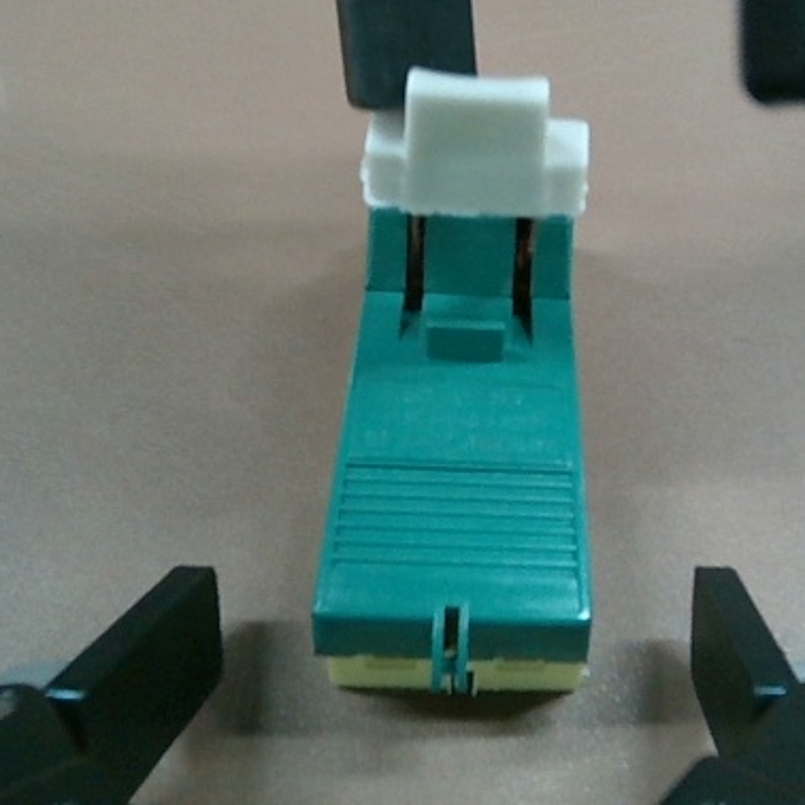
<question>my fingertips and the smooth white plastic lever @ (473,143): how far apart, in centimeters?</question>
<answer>About 9.3 cm straight-line.</answer>
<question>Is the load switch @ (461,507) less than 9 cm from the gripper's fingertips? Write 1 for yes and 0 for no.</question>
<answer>1</answer>
